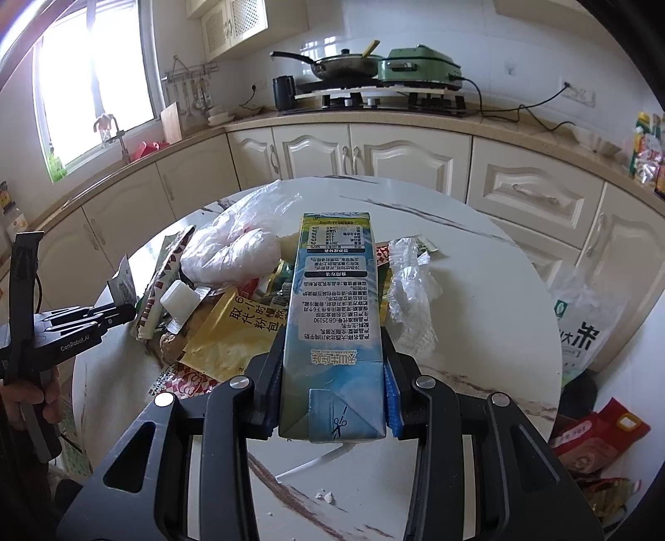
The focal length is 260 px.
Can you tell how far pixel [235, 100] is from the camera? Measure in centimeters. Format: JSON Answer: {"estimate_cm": 168.7}
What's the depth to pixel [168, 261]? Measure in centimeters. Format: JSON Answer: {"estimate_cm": 20.9}
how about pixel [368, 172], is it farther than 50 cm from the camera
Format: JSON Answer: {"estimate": true}
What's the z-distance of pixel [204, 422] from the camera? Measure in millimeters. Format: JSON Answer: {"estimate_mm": 57}
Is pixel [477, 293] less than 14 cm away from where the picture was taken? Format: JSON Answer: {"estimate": false}
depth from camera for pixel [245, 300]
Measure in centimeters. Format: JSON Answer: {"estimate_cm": 19.6}
